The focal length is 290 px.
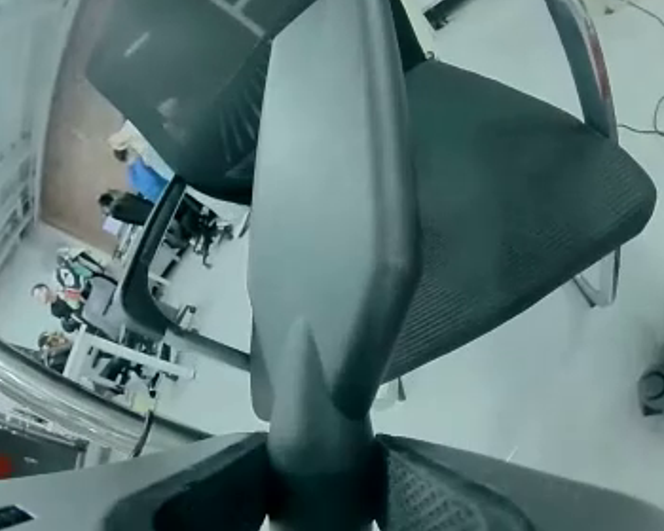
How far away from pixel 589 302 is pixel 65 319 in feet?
13.120

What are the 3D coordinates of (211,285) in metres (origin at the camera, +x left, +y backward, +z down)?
(1.123, -2.549, 0.173)

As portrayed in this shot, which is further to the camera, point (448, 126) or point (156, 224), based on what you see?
point (156, 224)

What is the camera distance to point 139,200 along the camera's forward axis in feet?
7.375

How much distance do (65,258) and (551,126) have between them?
2.611 metres

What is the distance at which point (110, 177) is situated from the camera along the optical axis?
10.771 ft

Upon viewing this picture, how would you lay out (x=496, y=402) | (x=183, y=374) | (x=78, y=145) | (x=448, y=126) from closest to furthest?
1. (x=448, y=126)
2. (x=496, y=402)
3. (x=183, y=374)
4. (x=78, y=145)

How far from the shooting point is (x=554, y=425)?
18.70 inches

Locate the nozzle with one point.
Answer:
(325,203)

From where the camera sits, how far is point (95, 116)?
264.2cm

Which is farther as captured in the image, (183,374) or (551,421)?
(183,374)

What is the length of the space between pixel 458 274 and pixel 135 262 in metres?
0.411

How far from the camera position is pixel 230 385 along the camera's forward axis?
4.891ft

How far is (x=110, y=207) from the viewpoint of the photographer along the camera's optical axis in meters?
2.048

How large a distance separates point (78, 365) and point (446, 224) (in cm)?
186.2

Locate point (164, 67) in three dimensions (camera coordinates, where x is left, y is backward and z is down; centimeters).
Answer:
(31.1, -44.9, -38.4)

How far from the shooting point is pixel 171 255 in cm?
445.6

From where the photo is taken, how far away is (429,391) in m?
0.714
